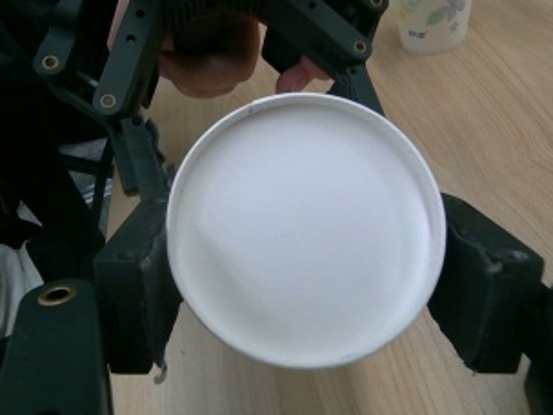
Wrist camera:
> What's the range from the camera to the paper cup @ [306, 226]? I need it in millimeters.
Approx. 80 mm
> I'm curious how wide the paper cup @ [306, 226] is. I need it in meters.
Approx. 0.055 m
